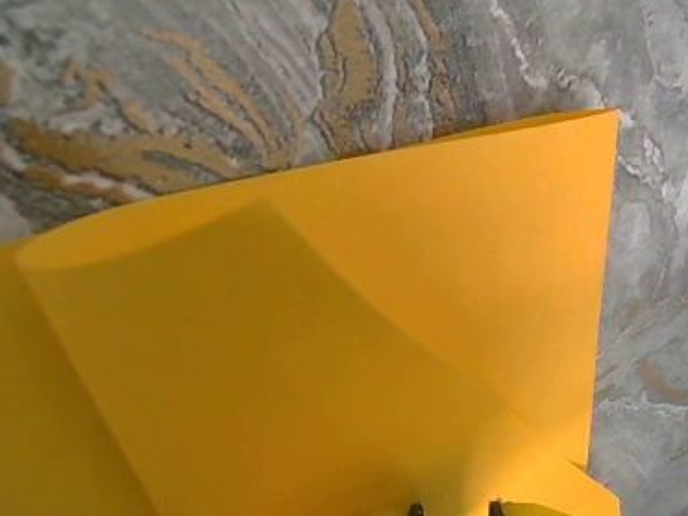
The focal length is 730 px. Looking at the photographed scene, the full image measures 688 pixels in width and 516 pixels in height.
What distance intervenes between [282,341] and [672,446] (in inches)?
3.65

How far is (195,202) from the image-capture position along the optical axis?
0.06 metres

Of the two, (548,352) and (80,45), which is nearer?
(80,45)

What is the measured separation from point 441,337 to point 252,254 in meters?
0.03

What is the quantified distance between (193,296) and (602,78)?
0.06m

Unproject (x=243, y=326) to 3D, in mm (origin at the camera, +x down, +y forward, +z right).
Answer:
(6, 70, -9)

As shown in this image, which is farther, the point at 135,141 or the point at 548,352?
the point at 548,352

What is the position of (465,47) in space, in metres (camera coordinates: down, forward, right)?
(-0.022, 0.077, 0.013)

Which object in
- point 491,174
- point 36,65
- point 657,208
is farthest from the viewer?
point 657,208

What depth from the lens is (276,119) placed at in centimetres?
6.7

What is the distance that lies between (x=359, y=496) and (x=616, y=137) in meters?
0.06

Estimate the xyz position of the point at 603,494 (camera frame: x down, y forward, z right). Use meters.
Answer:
(0.040, 0.117, 0.044)

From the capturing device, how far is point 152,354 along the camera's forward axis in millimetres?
65

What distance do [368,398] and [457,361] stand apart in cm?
1.3

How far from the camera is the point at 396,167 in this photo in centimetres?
7.4

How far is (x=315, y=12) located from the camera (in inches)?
2.61

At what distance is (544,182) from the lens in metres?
0.09

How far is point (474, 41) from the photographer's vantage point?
0.254 ft

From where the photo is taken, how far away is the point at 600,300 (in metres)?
0.10

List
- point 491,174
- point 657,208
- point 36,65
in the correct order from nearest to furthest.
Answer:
1. point 36,65
2. point 491,174
3. point 657,208

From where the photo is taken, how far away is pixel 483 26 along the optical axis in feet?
0.25
